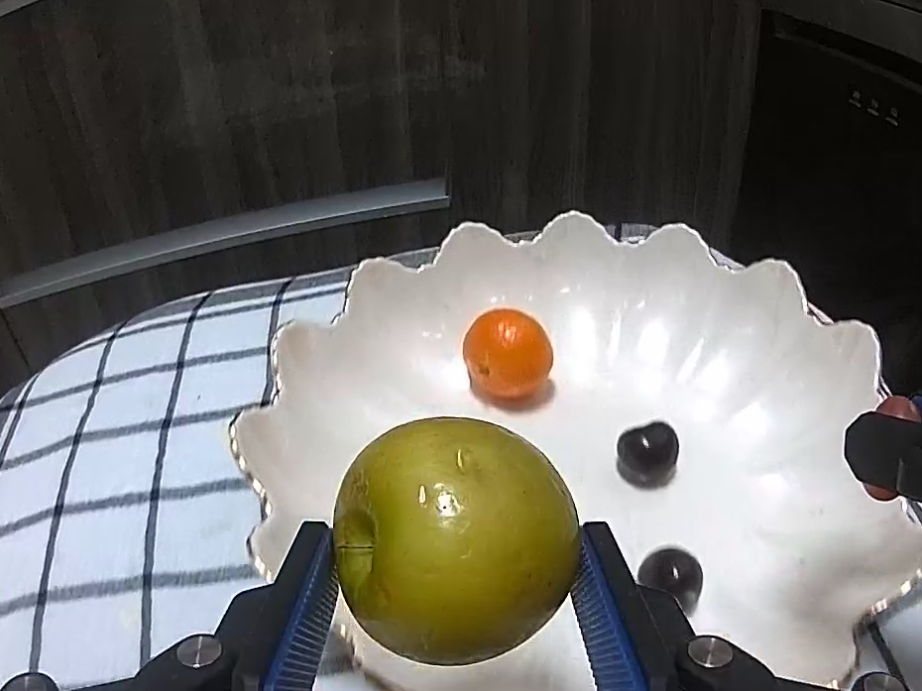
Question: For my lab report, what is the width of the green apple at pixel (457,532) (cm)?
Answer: 4.5 cm.

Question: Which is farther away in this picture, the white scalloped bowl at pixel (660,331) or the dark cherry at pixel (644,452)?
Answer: The white scalloped bowl.

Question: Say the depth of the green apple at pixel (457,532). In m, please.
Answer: 0.096 m.

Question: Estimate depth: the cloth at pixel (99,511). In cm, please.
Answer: 27.5 cm.

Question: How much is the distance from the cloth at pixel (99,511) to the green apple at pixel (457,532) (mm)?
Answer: 260 mm.

